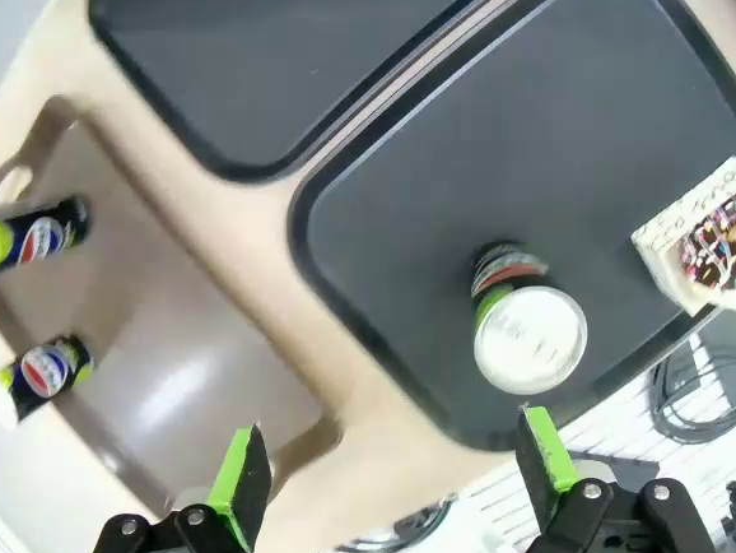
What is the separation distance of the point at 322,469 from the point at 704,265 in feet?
1.134

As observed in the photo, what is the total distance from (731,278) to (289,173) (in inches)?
11.57

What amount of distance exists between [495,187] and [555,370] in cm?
13.8

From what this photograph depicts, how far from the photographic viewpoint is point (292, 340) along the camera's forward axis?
1.172ft

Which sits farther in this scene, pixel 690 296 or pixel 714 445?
pixel 714 445

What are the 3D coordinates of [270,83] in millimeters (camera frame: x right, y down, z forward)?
(-68, -136, 301)

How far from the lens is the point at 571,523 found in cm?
7.9

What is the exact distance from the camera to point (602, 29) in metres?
0.250

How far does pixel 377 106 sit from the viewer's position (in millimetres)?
294

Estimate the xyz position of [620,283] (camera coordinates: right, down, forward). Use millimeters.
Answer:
(181, 4, 297)

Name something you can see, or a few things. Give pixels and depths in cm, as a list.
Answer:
- can (521, 325): 20.3 cm

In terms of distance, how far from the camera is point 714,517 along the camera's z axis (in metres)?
0.496

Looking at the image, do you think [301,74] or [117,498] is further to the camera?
[117,498]

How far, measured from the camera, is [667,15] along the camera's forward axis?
23.4cm

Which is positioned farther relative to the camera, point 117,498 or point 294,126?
point 117,498

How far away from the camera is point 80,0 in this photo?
0.304 meters

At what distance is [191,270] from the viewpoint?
13.93 inches

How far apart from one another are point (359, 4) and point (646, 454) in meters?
0.587
